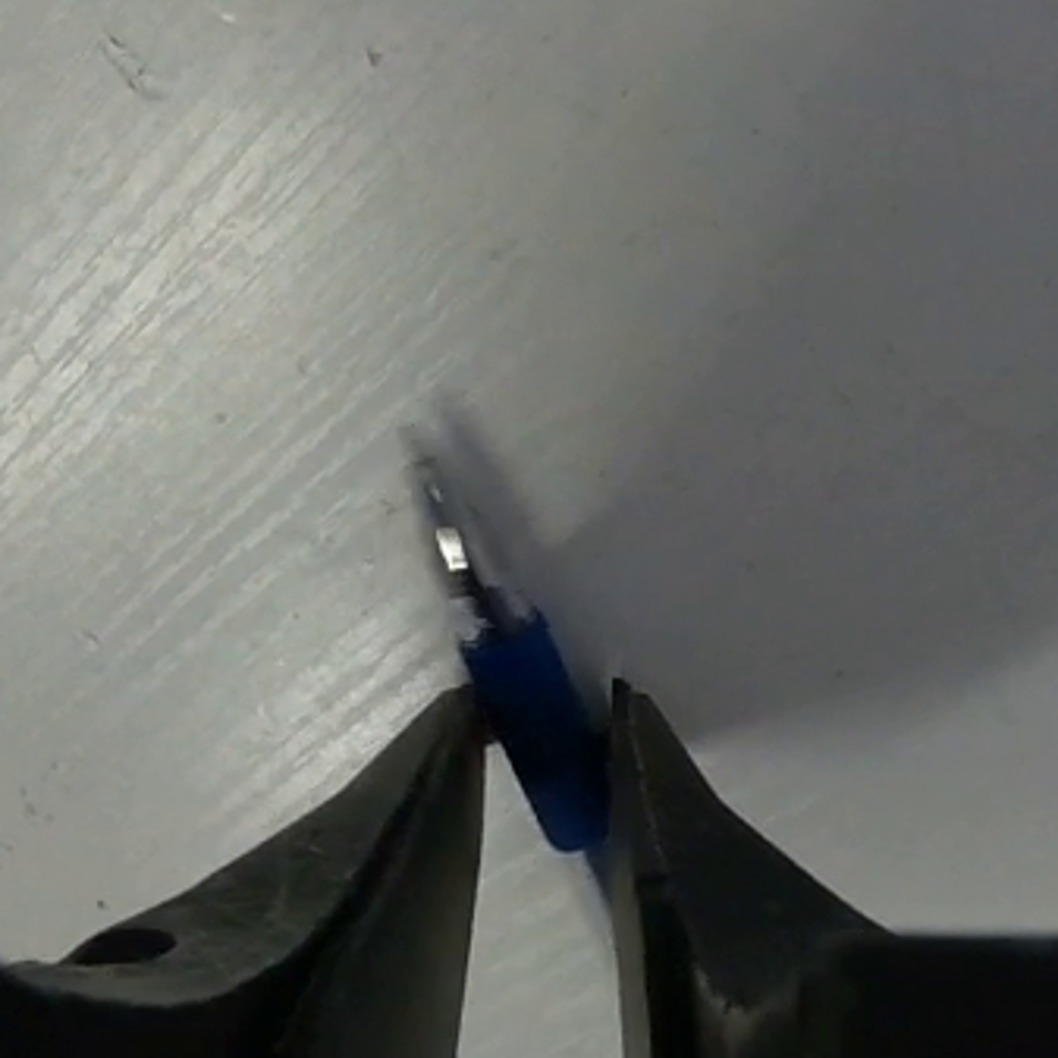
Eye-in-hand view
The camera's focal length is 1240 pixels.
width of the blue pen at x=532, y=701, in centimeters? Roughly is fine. 1 cm
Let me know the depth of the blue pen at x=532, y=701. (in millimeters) 145 mm
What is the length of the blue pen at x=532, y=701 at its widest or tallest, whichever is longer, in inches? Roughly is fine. 2 in
